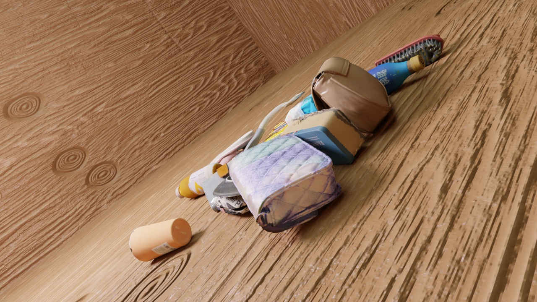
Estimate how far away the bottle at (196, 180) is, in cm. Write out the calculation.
Edge pixels: (175, 191), (221, 165)
True span ≈ 15.2 cm
Span in the image = √((221 − 175)² + (191 − 165)²) = 53 px
Focal length ≈ 380 px
Distance from the camera = focal length × true span / span in the image = 380 × 15.2 / 53 = 109.0 cm
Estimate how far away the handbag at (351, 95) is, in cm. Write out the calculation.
Edge pixels: (314, 76), (388, 113)
True span ≈ 15.6 cm
Span in the image = √((388 − 314)² + (113 − 76)²) = 83 px
Distance from the camera = focal length × true span / span in the image = 380 × 15.6 / 83 = 71.4 cm
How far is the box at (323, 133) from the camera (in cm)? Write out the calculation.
Edge pixels: (289, 123), (354, 160)
True span ≈ 13.3 cm
Span in the image = √((354 − 289)² + (160 − 123)²) = 75 px
Distance from the camera = focal length × true span / span in the image = 380 × 13.3 / 75 = 67.4 cm
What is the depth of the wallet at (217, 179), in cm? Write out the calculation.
Edge pixels: (241, 149), (217, 212)
True span ≈ 15.7 cm
Span in the image = √((241 − 217)² + (212 − 149)²) = 67 px
Distance from the camera = focal length × true span / span in the image = 380 × 15.7 / 67 = 89.0 cm
